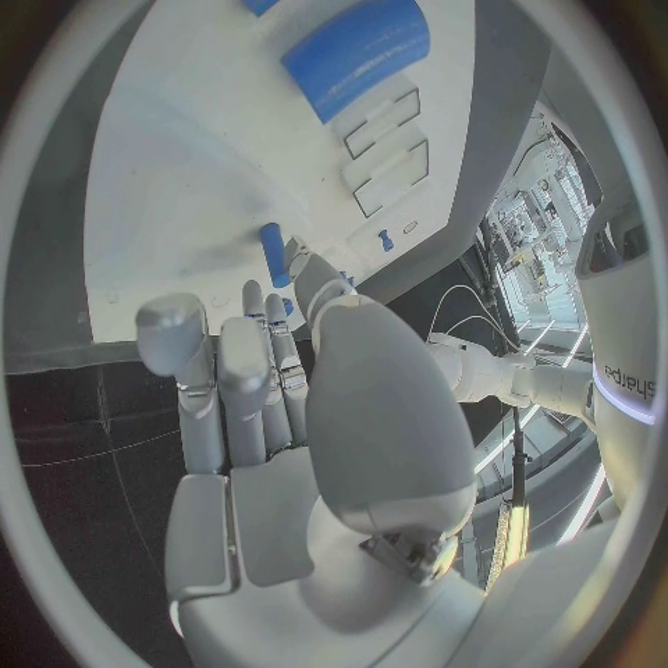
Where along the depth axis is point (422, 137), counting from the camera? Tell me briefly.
Point (422, 137) appears at a camera distance of 0.101 m.
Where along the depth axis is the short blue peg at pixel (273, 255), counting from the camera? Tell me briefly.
The short blue peg at pixel (273, 255) appears at a camera distance of 0.128 m.
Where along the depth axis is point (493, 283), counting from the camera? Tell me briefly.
Point (493, 283) appears at a camera distance of 0.568 m.
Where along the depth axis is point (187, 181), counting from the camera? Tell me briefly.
Point (187, 181) appears at a camera distance of 0.080 m.
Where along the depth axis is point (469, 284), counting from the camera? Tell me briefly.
Point (469, 284) appears at a camera distance of 0.639 m.
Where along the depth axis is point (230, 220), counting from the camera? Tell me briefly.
Point (230, 220) appears at a camera distance of 0.123 m.
